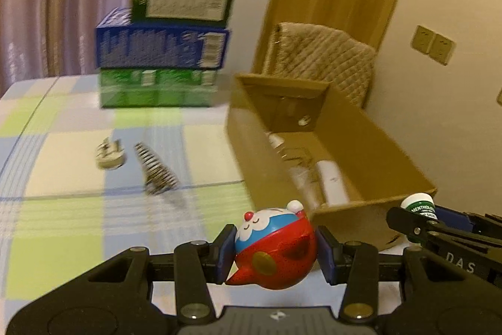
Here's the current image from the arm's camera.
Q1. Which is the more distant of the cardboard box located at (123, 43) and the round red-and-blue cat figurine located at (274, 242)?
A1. The cardboard box

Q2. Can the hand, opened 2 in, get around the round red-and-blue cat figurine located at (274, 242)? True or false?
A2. True

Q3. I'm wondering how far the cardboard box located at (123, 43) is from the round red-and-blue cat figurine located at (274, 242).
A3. 20.3 in

